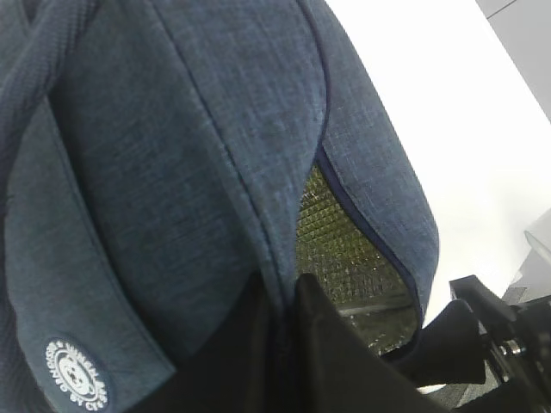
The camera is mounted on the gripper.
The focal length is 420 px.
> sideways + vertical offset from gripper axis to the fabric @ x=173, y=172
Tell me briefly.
Go 30 mm left and 39 mm up.
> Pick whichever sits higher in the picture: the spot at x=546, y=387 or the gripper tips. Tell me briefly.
In the picture, the gripper tips appear higher than the spot at x=546, y=387.
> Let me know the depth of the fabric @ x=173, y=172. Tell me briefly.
111 mm from the camera.
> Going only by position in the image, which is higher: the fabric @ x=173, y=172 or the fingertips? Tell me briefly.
In the image, the fabric @ x=173, y=172 appears higher than the fingertips.
